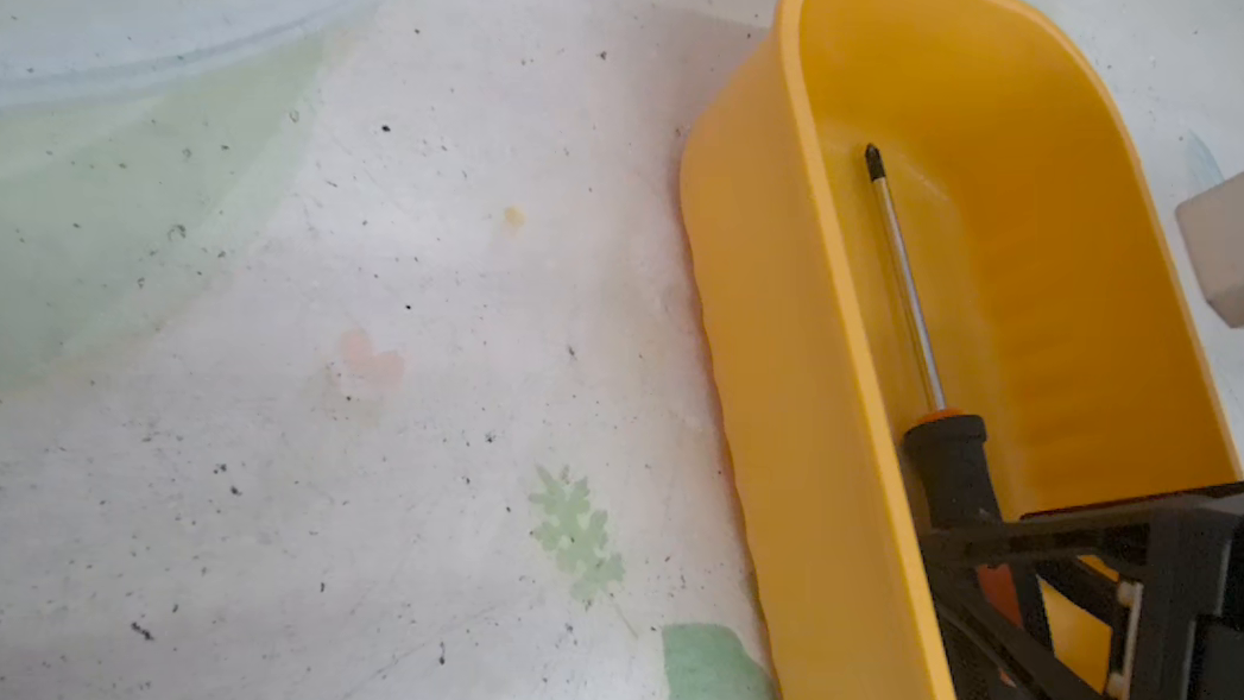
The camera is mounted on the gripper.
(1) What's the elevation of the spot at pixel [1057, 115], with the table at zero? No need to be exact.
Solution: 2 inches
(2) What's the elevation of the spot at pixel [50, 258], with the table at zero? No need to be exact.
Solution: 0 inches
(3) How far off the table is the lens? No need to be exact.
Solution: 7 inches
